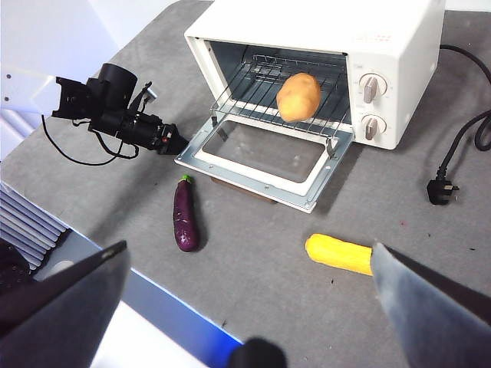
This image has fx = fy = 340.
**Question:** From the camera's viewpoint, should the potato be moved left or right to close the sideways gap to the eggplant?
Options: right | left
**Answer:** left

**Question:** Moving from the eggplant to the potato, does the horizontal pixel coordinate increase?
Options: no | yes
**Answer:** yes

